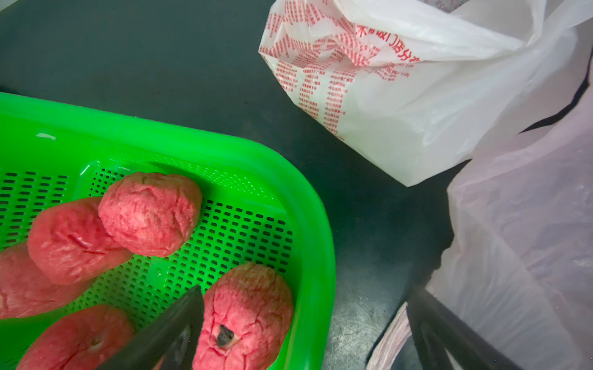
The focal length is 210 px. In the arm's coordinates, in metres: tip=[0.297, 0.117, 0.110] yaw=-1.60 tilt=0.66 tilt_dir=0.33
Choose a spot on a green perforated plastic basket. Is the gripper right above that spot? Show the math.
Green perforated plastic basket: pixel (69, 149)
Going straight down, the gripper lands at: (304, 290)
Error right in the image ≈ -0.279 m
Error up in the image ≈ 0.102 m
Image right, in the arm's axes = (cos(yaw), sin(yaw)) = (cos(-1.60), sin(-1.60)) = (-0.029, -1.000)
Image up, in the arm's axes = (-sin(yaw), cos(yaw)) = (1.000, -0.029)
Move = error right × image right + error up × image up = -0.279 × (-0.029, -1.000) + 0.102 × (1.000, -0.029) = (0.110, 0.276) m
Goal = tip + move = (0.297, 0.117) + (0.110, 0.276) = (0.407, 0.393) m
Distance to move = √(0.110² + 0.276²) = 0.297 m
Lined up (within 0.02 m)? 0.297 ≥ 0.02, so no
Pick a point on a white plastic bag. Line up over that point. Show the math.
White plastic bag: pixel (414, 79)
Going straight down, the gripper lands at: (304, 290)
Error right in the image ≈ 0.065 m
Error up in the image ≈ 0.117 m
Image right, in the arm's axes = (cos(yaw), sin(yaw)) = (cos(-1.60), sin(-1.60)) = (-0.029, -1.000)
Image up, in the arm's axes = (-sin(yaw), cos(yaw)) = (1.000, -0.029)
Move = error right × image right + error up × image up = 0.065 × (-0.029, -1.000) + 0.117 × (1.000, -0.029) = (0.115, -0.068) m
Goal = tip + move = (0.297, 0.117) + (0.115, -0.068) = (0.412, 0.049) m
Distance to move = √(0.115² + (-0.068)²) = 0.134 m
Lined up to begin with (within 0.02 m)? 0.134 ≥ 0.02, so no
